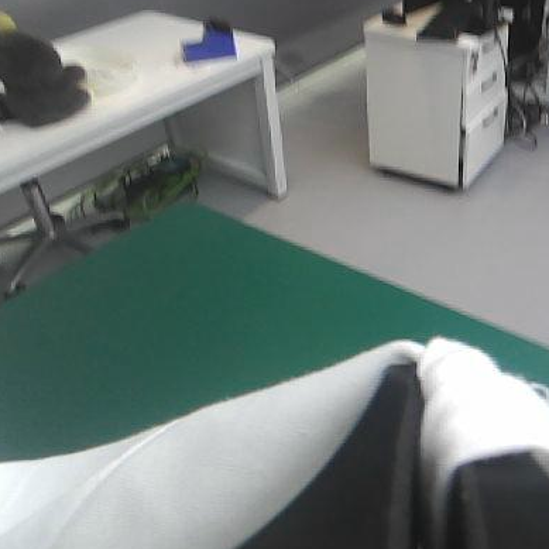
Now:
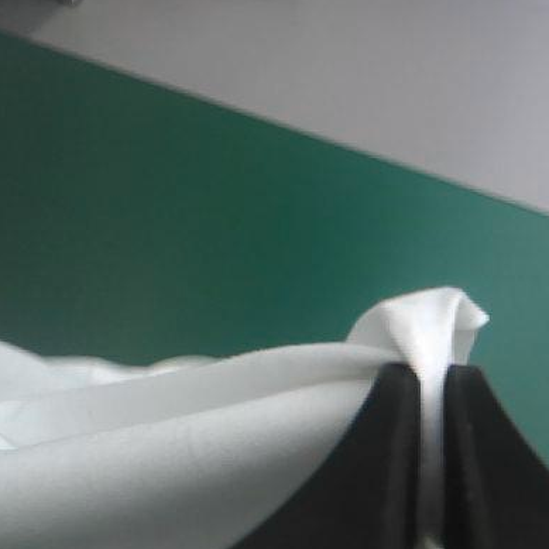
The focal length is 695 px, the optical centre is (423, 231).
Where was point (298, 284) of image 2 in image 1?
hidden
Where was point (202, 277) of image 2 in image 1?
hidden
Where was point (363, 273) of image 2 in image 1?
hidden
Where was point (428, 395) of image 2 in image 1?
moved
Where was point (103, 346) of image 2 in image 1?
hidden
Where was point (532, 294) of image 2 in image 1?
out of view
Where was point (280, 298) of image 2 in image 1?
hidden
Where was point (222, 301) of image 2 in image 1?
hidden
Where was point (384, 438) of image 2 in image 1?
on the gripper
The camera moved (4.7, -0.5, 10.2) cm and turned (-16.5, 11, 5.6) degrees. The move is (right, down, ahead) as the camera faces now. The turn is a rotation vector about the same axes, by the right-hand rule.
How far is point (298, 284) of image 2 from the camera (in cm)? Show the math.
Same point in image 1: hidden, so can't triangulate
Estimated depth ≈ 64.2 cm
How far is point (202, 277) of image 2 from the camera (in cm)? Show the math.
Same point in image 1: hidden, so can't triangulate
Estimated depth ≈ 63.9 cm
